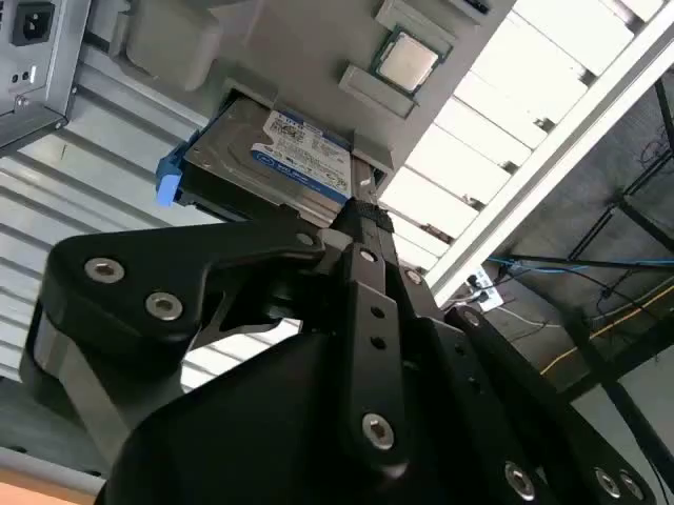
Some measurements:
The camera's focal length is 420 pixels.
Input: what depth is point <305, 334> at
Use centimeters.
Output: I'd estimate 8.9 centimeters.
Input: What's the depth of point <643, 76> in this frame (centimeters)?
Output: Estimated at 29.3 centimeters.
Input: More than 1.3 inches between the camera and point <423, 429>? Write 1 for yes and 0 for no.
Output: 1
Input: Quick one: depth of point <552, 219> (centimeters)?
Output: Point <552, 219> sits about 128.3 centimeters away.
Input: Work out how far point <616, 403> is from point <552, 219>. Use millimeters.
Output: It comes to 545 millimeters.
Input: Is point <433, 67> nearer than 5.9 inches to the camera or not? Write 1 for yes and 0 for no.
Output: 0
